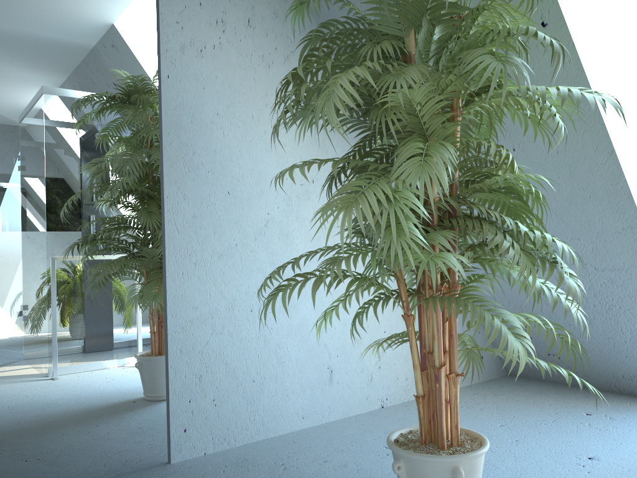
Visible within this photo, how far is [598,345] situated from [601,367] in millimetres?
171

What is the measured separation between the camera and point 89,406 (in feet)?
6.59

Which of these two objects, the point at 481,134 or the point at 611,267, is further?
the point at 611,267

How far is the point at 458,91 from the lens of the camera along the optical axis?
5.07 ft

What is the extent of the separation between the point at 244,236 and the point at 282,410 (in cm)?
80

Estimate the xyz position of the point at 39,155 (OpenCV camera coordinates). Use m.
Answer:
(-0.98, -0.30, 1.95)

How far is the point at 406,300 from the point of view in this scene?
5.09 feet

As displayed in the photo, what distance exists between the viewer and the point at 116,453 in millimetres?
2055

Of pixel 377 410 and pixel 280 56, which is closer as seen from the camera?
pixel 280 56

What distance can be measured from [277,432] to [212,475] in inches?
18.9

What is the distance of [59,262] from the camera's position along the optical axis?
77.6 inches

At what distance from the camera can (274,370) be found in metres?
2.47

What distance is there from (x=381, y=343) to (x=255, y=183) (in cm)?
105

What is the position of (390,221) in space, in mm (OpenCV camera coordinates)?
(154, -38, 1174)

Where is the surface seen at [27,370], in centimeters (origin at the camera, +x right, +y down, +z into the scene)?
(-100, 45, 189)

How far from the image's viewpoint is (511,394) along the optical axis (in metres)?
3.03

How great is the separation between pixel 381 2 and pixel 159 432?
68.4 inches

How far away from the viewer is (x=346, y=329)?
8.96 ft

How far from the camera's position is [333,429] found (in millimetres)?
2527

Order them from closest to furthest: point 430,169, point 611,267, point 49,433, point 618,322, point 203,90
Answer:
point 430,169
point 49,433
point 203,90
point 611,267
point 618,322

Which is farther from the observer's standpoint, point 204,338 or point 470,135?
point 204,338

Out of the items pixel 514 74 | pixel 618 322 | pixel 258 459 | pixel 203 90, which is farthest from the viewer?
pixel 618 322

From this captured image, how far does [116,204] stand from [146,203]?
12cm
